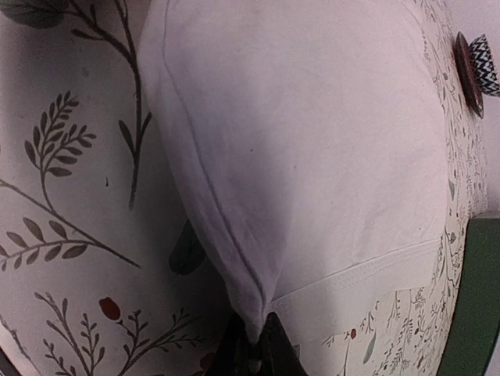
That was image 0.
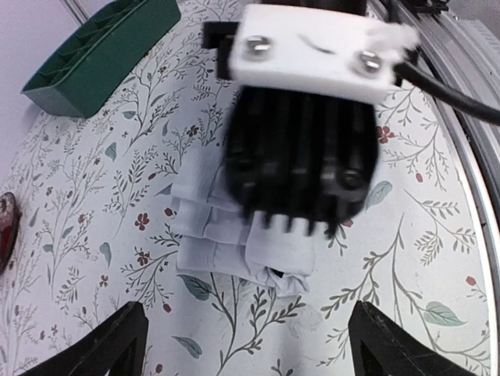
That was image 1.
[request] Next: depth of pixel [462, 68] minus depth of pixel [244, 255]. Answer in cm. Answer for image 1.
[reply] 3.2
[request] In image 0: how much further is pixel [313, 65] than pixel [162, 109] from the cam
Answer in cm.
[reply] 2.7
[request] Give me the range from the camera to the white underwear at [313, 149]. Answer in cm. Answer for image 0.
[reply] 10.5
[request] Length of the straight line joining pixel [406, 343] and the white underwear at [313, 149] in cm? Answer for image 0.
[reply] 21.5
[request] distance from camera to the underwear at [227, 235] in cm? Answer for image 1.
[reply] 18.6
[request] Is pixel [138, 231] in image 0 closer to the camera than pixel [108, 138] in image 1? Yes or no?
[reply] yes
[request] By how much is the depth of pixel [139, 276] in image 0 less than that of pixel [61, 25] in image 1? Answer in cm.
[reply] 44.2
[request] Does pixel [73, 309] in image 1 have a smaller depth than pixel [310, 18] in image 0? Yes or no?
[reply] no
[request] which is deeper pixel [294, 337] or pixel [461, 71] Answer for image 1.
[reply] pixel [461, 71]
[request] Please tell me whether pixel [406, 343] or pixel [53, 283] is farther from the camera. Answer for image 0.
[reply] pixel [406, 343]
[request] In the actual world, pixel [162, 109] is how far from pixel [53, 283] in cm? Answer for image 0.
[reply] 6.4
